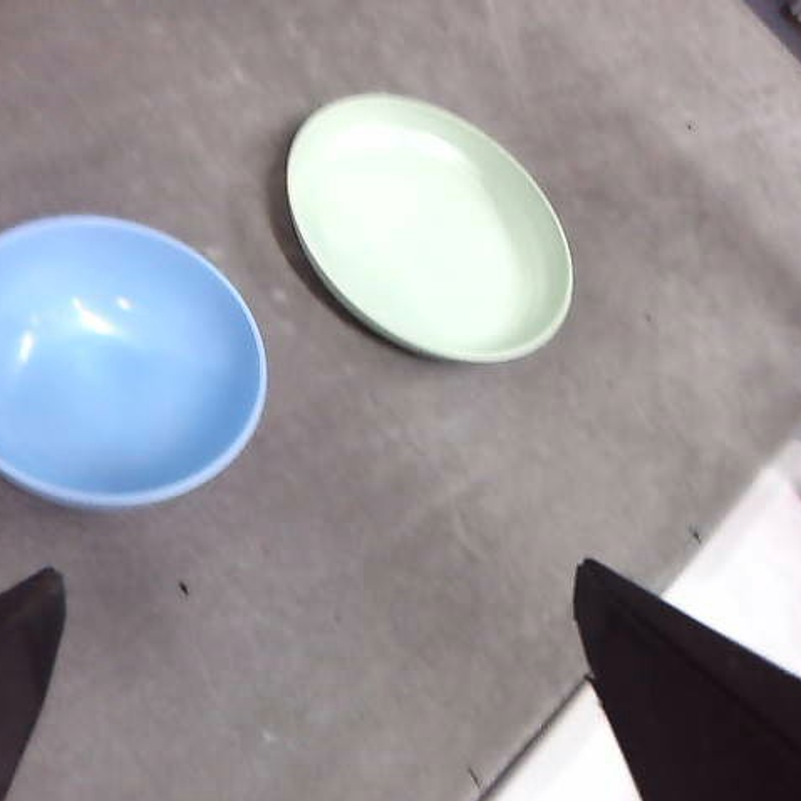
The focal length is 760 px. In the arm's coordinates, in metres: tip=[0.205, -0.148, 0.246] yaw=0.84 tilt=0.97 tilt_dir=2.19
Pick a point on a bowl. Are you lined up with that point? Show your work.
Bowl: pixel (99, 356)
Going straight down, the gripper lands at: (150, 771)
Error right in the picture ~ -0.048 m
Error up in the picture ~ 0.177 m
Picture right, in the arm's axes = (cos(yaw), sin(yaw)) = (cos(0.84), sin(0.84)) = (0.667, 0.745)
Picture up, in the arm's axes = (-sin(yaw), cos(yaw)) = (-0.745, 0.667)
Move = error right * picture right + error up * picture up = -0.048 * (0.667, 0.745) + 0.177 * (-0.745, 0.667) = (-0.164, 0.082) m
Goal = tip + move = (0.205, -0.148) + (-0.164, 0.082) = (0.041, -0.066) m
Distance to move = sqrt((-0.164)**2 + 0.082**2) = 0.183 m
Lined up (within 0.02 m)? 0.183 >= 0.02, so no
